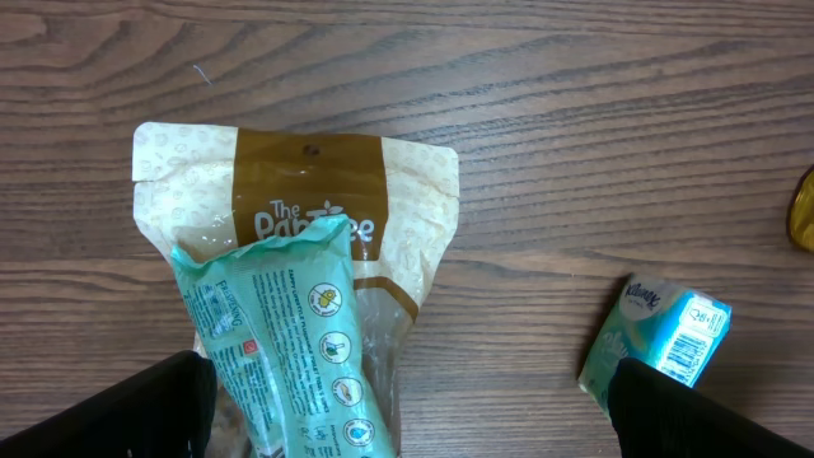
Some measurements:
If I drag the teal pack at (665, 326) straight away from the green packet at (270, 298), which way does it move in the image, right or left? Answer: right
Suppose the camera faces due south. Is the teal pack on the east or west side of the green packet at (270, 298)? Answer: west
If you swept your gaze across the photo from one side edge to the other, which edge, left or right, should you start from to reach the barcode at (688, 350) as early as possible? Answer: right
If the gripper moved sideways into the barcode, which side of the gripper, left or right, would lead into the contact, as the camera sees it? Answer: right
